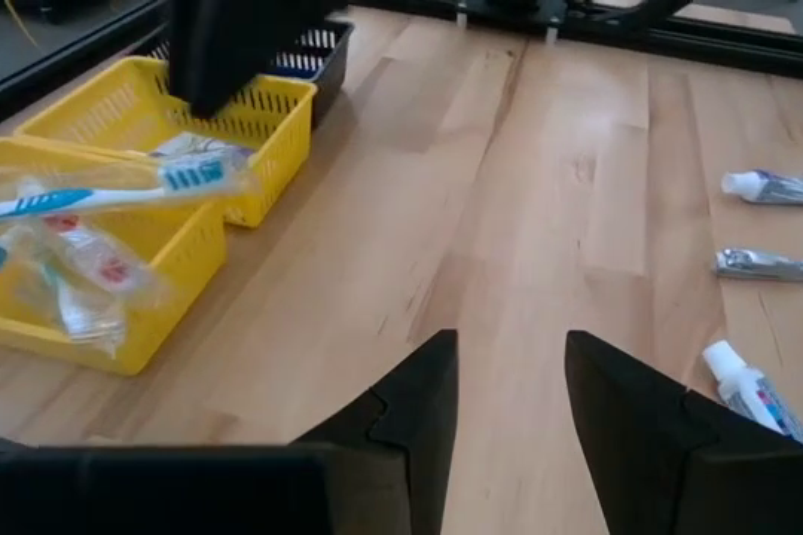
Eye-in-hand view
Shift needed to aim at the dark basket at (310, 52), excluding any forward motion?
Left by 16.2 cm and up by 9.5 cm.

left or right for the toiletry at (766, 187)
Right.

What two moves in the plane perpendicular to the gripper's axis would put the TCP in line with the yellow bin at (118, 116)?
Left by 27.5 cm and up by 4.3 cm.

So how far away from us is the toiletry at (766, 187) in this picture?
Roughly 37.2 cm.

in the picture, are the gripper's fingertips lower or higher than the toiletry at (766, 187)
Lower.

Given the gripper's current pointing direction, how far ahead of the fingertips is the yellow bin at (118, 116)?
Roughly 27.6 cm.

